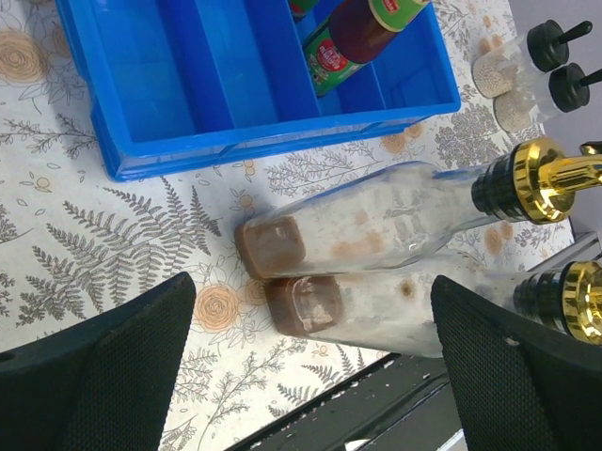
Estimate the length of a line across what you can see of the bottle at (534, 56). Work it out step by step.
Real size: about 6.1 cm
Endpoints: (522, 34), (544, 74)
Size in pixels = sqrt((544 - 522)^2 + (74 - 34)^2) = 46 px
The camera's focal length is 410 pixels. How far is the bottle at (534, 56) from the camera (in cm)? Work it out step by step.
Distance from the camera = focal length * real size / size in pixels = 410 * 6.1 / 46 = 54.4 cm
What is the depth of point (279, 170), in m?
0.396
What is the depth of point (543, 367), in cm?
7.7
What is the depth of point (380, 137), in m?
0.476
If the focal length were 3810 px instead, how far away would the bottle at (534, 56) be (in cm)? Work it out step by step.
Distance from the camera = focal length * real size / size in pixels = 3810 * 6.1 / 46 = 505.2 cm
